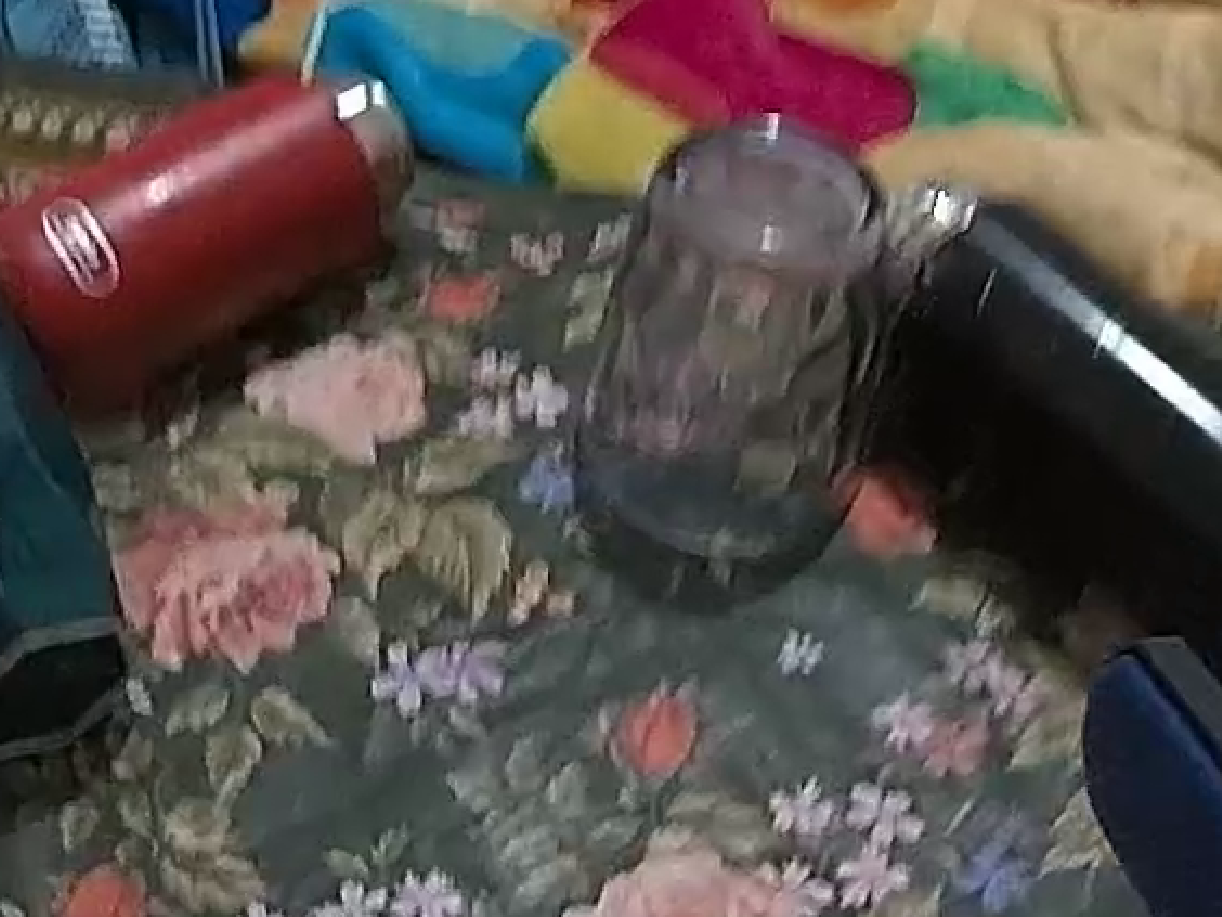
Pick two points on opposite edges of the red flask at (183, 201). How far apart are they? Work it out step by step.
Physical span ≈ 5.9 cm
Opposite edges: (142, 135), (257, 322)
Span in the image = sqrt((257 - 142)^2 + (322 - 135)^2) = 220 px
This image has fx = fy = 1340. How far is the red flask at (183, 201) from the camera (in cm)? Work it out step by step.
Depth = focal length * physical span / span in the image = 1340 * 5.9 / 220 = 35.9 cm
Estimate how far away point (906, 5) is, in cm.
71.3
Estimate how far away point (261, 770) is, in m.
0.272
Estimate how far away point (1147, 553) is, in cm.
27.5
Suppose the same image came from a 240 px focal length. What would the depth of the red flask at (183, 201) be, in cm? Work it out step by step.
Depth = focal length * physical span / span in the image = 240 * 5.9 / 220 = 6.4 cm
